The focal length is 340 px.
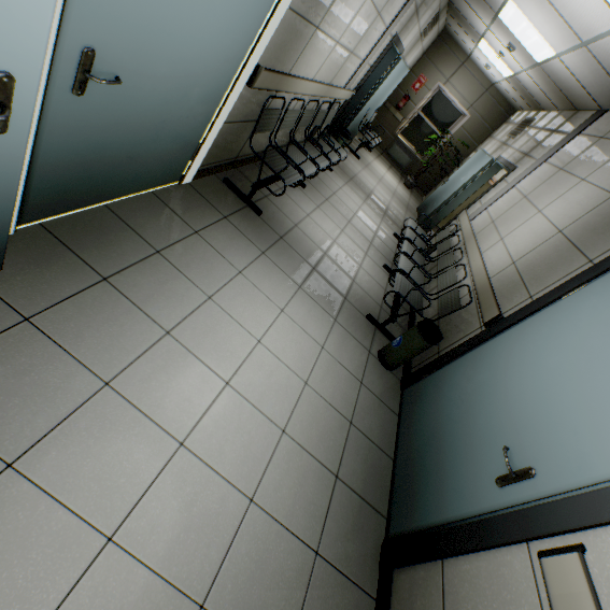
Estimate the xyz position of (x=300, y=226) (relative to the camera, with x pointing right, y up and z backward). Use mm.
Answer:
(-52, 982, -4347)

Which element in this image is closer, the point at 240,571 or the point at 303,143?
the point at 240,571

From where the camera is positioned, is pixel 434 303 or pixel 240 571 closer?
pixel 240 571

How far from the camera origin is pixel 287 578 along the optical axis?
1.77 meters

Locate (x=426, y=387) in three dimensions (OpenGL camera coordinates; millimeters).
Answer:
(1144, -782, -3213)

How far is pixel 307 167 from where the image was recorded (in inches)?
172

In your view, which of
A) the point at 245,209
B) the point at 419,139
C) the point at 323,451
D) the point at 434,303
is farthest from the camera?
the point at 419,139

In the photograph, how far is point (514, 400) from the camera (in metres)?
2.29

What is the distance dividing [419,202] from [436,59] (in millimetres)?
3873

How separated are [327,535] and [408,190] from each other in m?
10.3

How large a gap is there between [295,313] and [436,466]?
1.66 metres

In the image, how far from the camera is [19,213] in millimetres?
1900

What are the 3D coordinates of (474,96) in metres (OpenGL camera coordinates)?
(4.86, 5.95, -9.91)

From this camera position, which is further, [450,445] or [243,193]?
[243,193]

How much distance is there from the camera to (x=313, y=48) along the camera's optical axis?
3.47 m

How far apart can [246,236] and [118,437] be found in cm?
224

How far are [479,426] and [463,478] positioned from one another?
387 mm

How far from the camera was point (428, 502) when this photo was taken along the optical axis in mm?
2226

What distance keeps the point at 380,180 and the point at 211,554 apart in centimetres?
886

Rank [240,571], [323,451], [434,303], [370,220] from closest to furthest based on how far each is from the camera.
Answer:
[240,571]
[323,451]
[434,303]
[370,220]

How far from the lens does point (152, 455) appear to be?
1720 millimetres

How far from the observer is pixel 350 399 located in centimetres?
295

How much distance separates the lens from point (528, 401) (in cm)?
219
